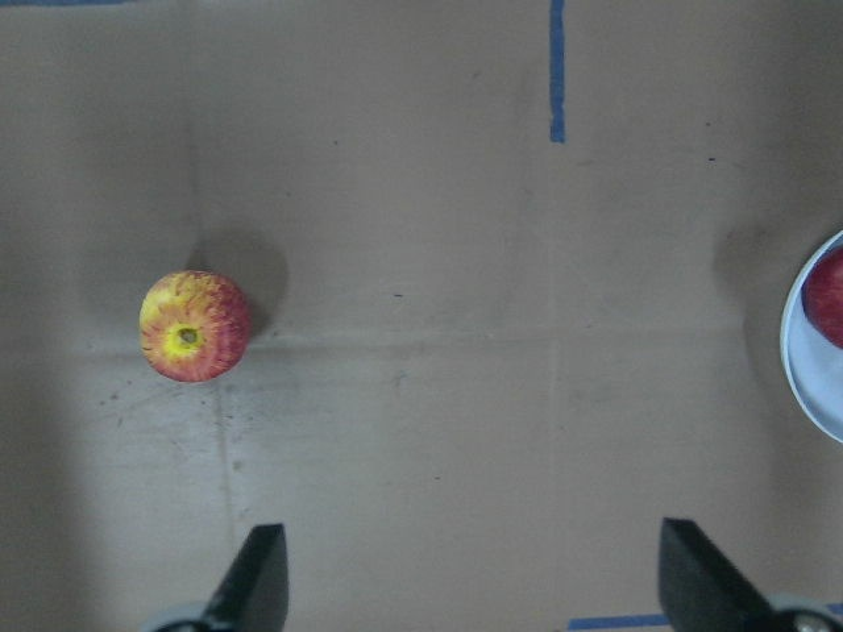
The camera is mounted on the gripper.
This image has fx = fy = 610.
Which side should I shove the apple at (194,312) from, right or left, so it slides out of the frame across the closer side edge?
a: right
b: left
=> a
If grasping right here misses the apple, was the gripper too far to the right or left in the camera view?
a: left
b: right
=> b
